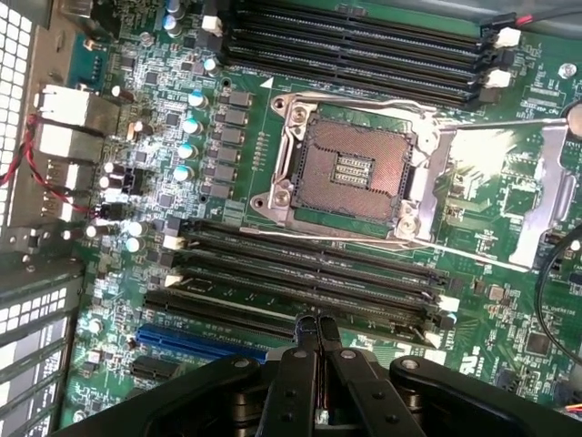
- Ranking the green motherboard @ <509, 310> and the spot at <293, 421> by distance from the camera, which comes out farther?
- The green motherboard @ <509, 310>.
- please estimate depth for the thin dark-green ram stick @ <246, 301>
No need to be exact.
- 19 cm.
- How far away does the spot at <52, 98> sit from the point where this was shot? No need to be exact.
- 18 cm.
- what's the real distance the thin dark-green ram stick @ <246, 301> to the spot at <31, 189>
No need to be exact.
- 13 cm.
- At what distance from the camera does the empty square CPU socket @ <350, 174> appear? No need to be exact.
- 20 cm.
